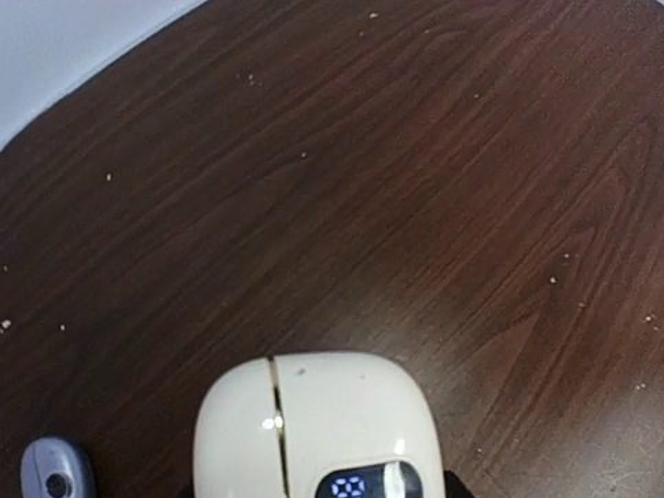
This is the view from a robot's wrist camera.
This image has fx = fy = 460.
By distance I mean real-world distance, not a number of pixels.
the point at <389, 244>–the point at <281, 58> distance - 7.9 in
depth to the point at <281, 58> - 14.9 in
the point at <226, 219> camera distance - 12.1 in
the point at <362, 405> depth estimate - 2.9 in
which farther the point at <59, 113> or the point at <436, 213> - the point at <59, 113>
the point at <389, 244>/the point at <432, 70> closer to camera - the point at <389, 244>
